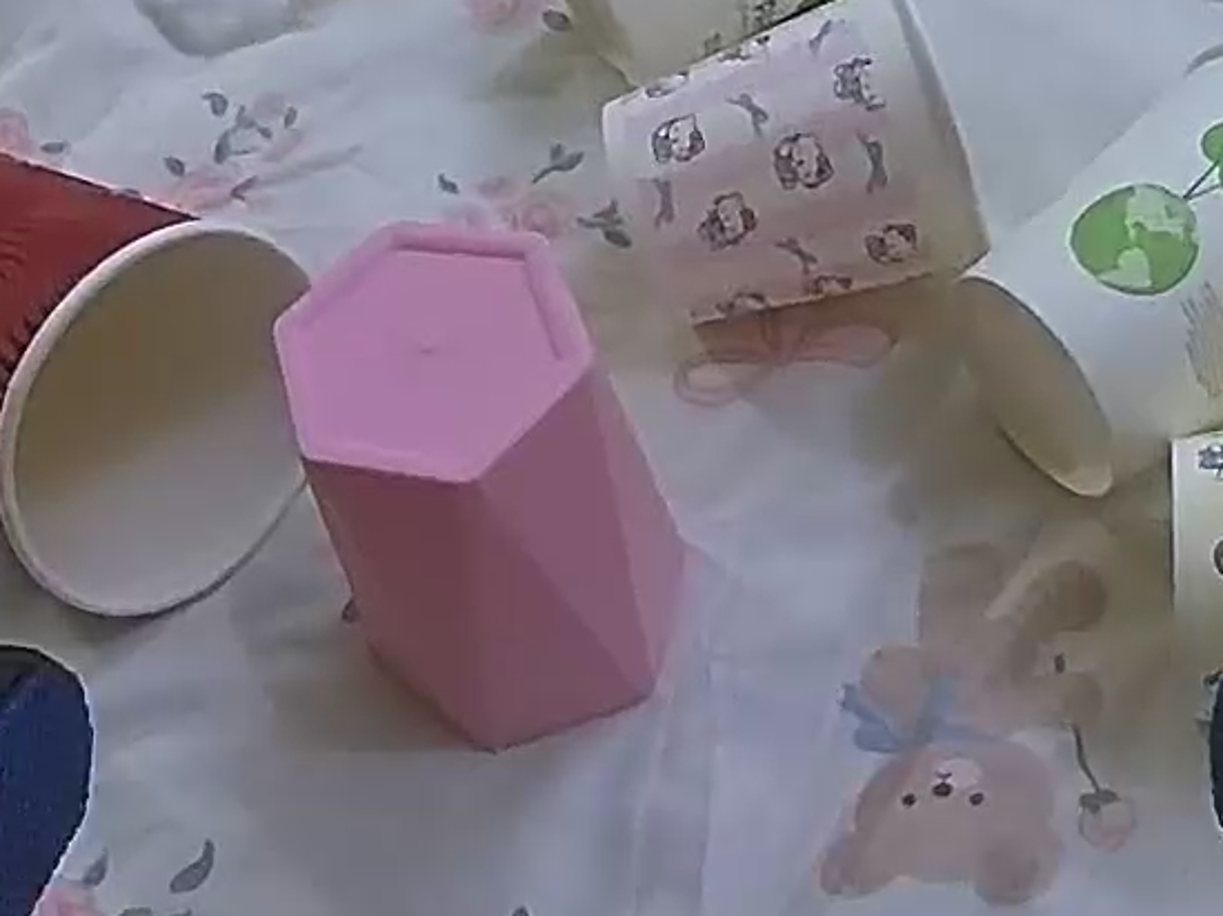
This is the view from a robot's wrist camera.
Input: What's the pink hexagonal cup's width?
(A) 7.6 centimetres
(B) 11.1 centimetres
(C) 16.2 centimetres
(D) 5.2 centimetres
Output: (D) 5.2 centimetres
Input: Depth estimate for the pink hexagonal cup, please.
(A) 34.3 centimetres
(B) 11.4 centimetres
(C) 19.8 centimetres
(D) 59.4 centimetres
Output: (C) 19.8 centimetres
